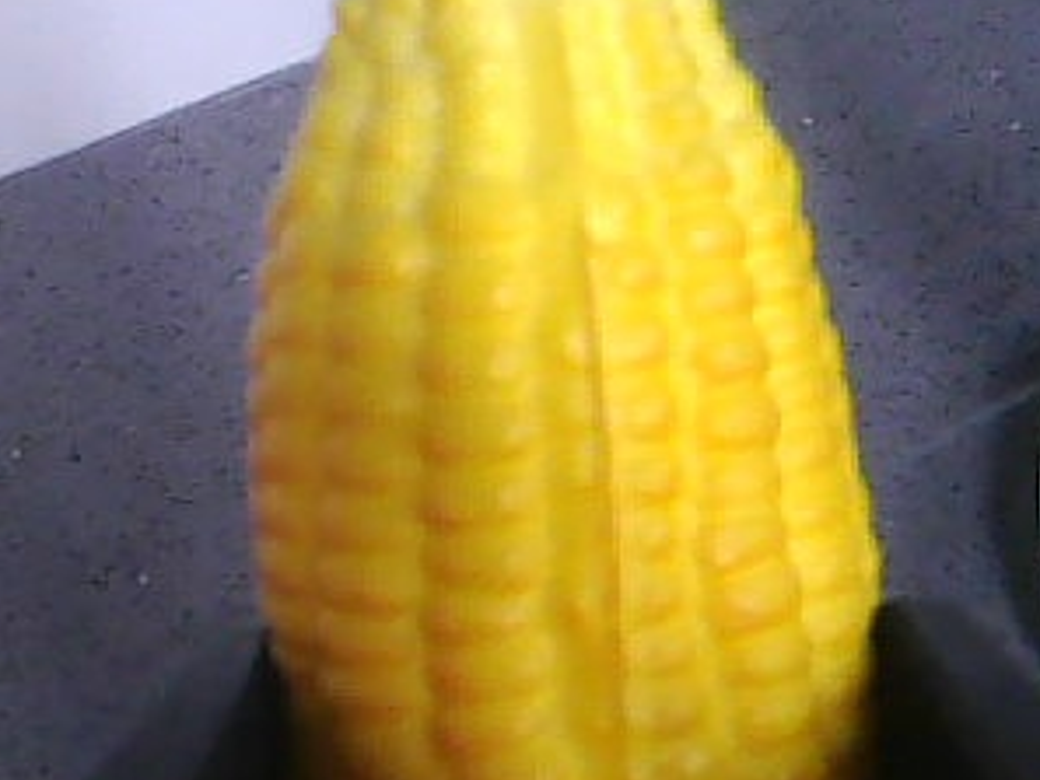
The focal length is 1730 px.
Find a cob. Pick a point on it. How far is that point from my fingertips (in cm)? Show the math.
Where the fingertips would meet: at (581, 729), depth ≈ 12.0 cm
Cob: at (562, 501), depth ≈ 9.7 cm
Forward = object depth − fingertip depth = 9.7 − 12.0 = -2.3 cm
Right of the fingertips ≈ -0.1 cm
Down from the fingertips ≈ -1.9 cm
Straight-line distance = √(forward² + right² + down²) = √((-2.3)² + (-0.1)² + (-1.9)²) = 3.0 cm
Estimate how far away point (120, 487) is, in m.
0.499
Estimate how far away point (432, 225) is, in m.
0.098
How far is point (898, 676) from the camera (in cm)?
10.6
